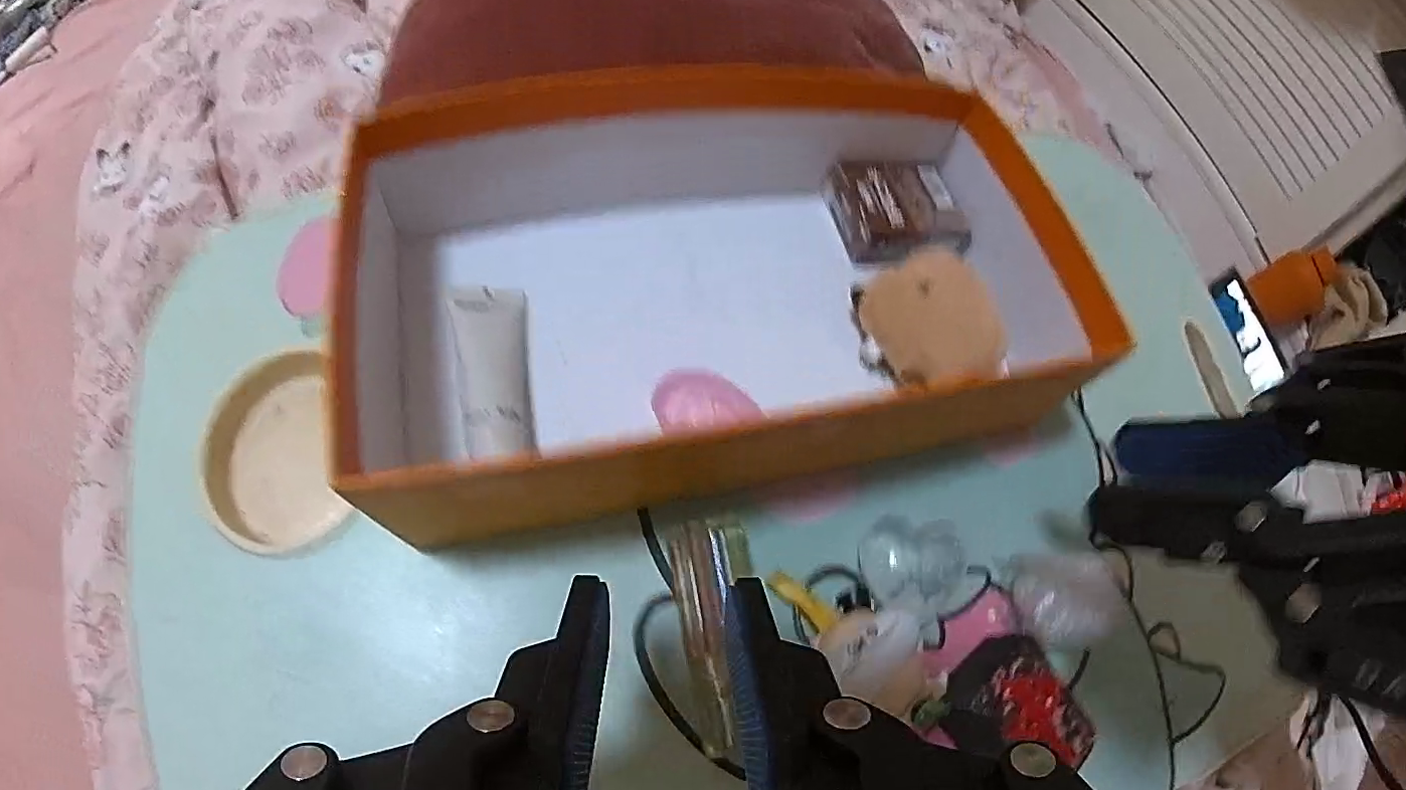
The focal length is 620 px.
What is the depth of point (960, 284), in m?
0.208
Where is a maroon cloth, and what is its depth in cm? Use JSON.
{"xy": [626, 0], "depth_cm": 24.1}
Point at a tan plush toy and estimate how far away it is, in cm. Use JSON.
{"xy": [932, 327], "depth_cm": 20.4}
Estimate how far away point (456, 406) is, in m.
0.200
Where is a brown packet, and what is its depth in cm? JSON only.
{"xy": [892, 211], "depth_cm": 22.5}
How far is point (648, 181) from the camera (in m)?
0.225
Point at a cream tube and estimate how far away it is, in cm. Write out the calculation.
Position in the image: (490, 372)
Opposite edges: (454, 375), (528, 367)
Span in pixels = sqrt((528 - 454)^2 + (375 - 367)^2) = 74 px
Physical span ≈ 2.6 cm
Depth = focal length * physical span / span in pixels = 620 * 2.6 / 74 = 21.8 cm
